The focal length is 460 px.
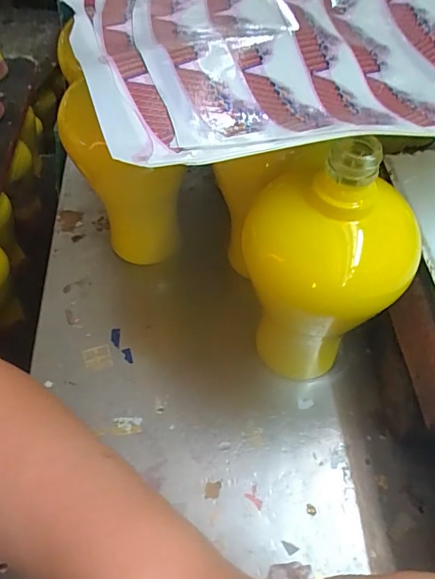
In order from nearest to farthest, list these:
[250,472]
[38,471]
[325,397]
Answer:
1. [38,471]
2. [250,472]
3. [325,397]

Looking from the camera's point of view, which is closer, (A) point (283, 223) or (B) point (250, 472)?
(A) point (283, 223)

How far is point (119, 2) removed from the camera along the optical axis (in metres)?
0.317

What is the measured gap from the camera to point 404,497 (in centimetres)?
33.2

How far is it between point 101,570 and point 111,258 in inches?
12.78

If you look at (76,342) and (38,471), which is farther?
(76,342)

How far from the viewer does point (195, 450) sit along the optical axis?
0.352 meters

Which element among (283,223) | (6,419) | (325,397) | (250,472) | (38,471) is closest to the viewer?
(38,471)

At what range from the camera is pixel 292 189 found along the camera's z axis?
0.280 m

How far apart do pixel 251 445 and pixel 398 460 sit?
0.110m

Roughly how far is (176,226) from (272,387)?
7.10 inches

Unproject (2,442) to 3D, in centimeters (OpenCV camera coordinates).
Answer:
(-11.0, 7.8, 23.8)

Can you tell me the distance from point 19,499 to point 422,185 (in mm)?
334

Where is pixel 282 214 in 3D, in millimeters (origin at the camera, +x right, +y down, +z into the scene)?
(39, -45, 281)

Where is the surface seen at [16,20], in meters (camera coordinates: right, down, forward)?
(-0.456, -0.609, 1.054)

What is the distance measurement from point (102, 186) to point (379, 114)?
0.231m

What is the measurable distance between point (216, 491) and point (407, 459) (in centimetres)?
14.5

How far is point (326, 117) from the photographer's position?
257mm

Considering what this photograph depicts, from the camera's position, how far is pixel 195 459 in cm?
34.7

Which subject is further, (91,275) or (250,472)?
(91,275)

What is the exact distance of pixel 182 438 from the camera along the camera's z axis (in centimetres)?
35.8

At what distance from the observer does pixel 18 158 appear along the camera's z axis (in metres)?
0.788

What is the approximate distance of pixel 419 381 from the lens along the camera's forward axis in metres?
0.308
